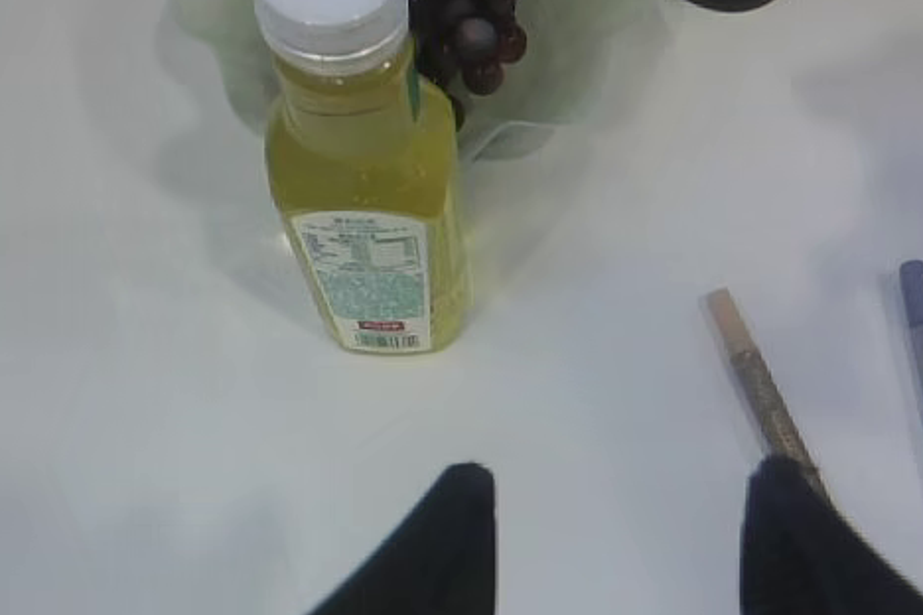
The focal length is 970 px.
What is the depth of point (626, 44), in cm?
51.9
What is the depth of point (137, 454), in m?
0.398
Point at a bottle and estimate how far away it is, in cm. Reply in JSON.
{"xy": [361, 133], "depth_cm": 29.6}
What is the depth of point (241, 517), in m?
0.390
